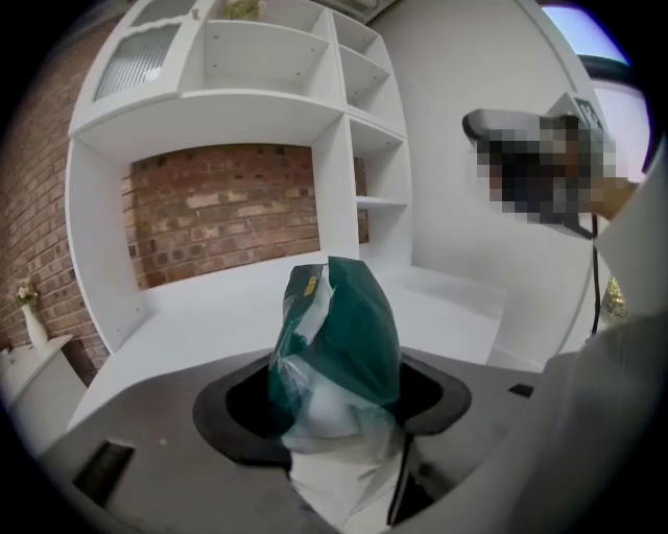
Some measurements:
Find the distance between the spot at pixel x=411, y=153 and the camera. -> 730 mm
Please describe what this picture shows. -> The picture shows a wide-angle view of a gripper with a green and clear plastic package in front of a white shelving unit that stands against a brick wall.
What's the z-distance of the brick wall @ x=220, y=210 from the camera? -> 493 mm
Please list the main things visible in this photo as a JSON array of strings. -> ["white shelving unit", "brick wall", "green and clear plastic package", "dark gripper", "white vase with flowers", "white wall"]
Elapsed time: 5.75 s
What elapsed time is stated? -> The stated elapsed time is 5.75 seconds.
Camera-to-pack @ x=339, y=345 range? -> 74 mm
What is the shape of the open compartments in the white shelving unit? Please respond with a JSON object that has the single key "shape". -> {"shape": "rectangular"}
